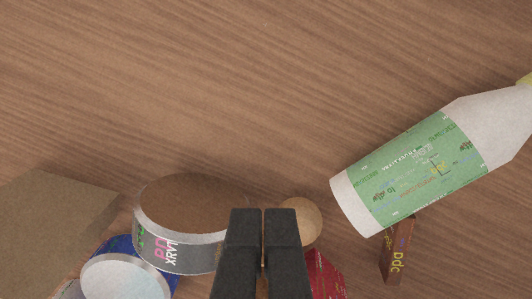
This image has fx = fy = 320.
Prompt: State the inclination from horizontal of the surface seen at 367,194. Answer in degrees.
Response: 35

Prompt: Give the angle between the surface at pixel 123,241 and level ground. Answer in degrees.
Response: 90

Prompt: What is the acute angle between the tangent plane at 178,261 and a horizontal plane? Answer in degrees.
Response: 5

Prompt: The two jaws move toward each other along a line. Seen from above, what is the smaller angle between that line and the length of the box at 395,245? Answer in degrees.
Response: 89

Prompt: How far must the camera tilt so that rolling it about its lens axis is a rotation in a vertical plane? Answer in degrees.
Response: 66

